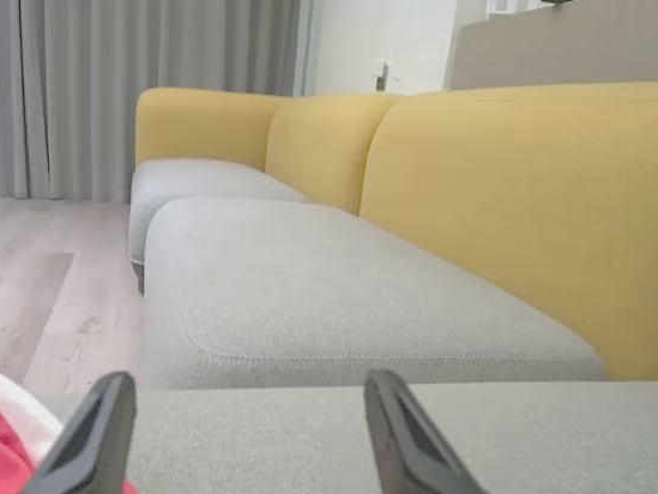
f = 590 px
the spot at pixel (175, 64) camera range: 11ft
farther of the spot at pixel (598, 52) and the spot at pixel (289, 276): the spot at pixel (598, 52)
range to the spot at pixel (462, 96): 5ft
lens-to-spot at pixel (297, 70) distance: 12ft
closer one (the spot at pixel (201, 333), the spot at pixel (84, 20)): the spot at pixel (201, 333)
